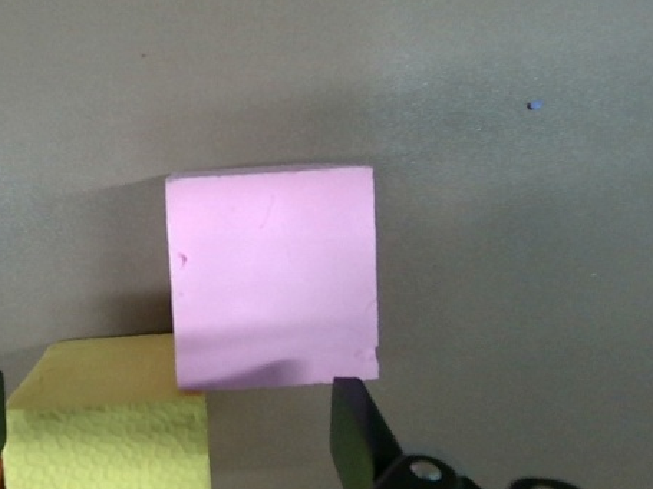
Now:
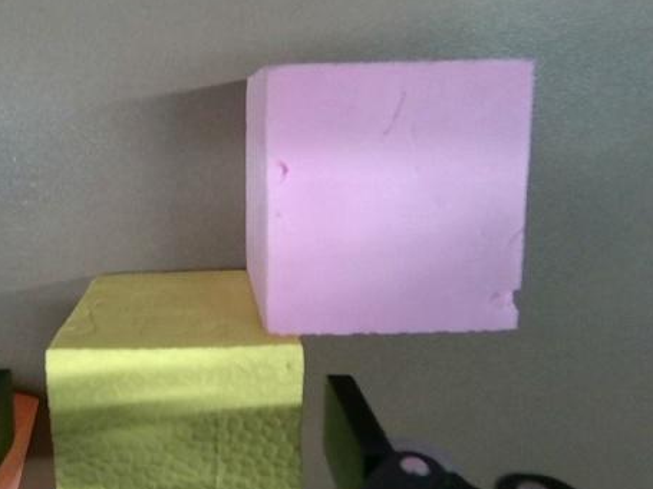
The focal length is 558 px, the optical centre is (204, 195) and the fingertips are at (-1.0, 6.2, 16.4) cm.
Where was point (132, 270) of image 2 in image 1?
[84, 336]
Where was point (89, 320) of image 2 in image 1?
[38, 383]
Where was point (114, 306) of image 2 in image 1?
[62, 369]
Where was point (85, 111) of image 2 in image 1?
[40, 203]
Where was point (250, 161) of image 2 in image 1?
[170, 245]
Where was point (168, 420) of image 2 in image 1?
[99, 465]
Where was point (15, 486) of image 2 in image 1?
out of view
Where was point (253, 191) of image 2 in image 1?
[172, 271]
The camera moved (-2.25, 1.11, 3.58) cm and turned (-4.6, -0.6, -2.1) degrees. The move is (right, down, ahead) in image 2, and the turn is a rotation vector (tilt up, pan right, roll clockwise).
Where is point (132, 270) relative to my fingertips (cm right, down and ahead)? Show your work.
Match in image 1: (84, 336)
Lens distortion: small
Without the rotation = (84, 336) rotated by (4.6, 0.6, 2.1) degrees = (88, 285)
Disparity in x = 88 - 132 = -44 px
Pixels from centre = 88 - 204 = -116 px
Depth = (focal length * move right - pixels from centre * move ahead) / disparity = (558 * (-2.25) - (-116) * 3.58) / (-44) = (-1255.5 - (-415.28)) / (-44) = -840.22 / (-44) = 19.1 cm
Right of the camera = (x - centre x) * depth / focal length = (132 - 204) * 19.1 / 558 = -2.5 cm
Down from the camera = (y - centre y) * depth / focal length = (270 - 195) * 19.1 / 558 = 2.6 cm
Offset = (right, down, depth) - fingertips = (-2.5, 2.6, 19.1) - (-1.0, 6.2, 16.4) = (-1.5, -3.6, 2.7) cm
Between the fingers? no
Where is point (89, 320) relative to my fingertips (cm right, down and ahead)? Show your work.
Match in image 1: (38, 383)
Lens distortion: small
Without the rotation = (38, 383) rotated by (4.6, 0.6, 2.1) degrees = (42, 328)
Disparity in x = 42 - 89 = -47 px
Pixels from centre = 42 - 204 = -162 px
Depth = (focal length * move right - pixels from centre * move ahead) / disparity = (558 * (-2.25) - (-162) * 3.58) / (-47) = (-1255.5 - (-579.96)) / (-47) = -675.54 / (-47) = 14.4 cm
Right of the camera = (x - centre x) * depth / focal length = (89 - 204) * 14.4 / 558 = -3.0 cm
Down from the camera = (y - centre y) * depth / focal length = (320 - 195) * 14.4 / 558 = 3.2 cm
Offset = (right, down, depth) - fingertips = (-3.0, 3.2, 14.4) - (-1.0, 6.2, 16.4) = (-2.0, -3.0, -2.0) cm
Between the fingers? no
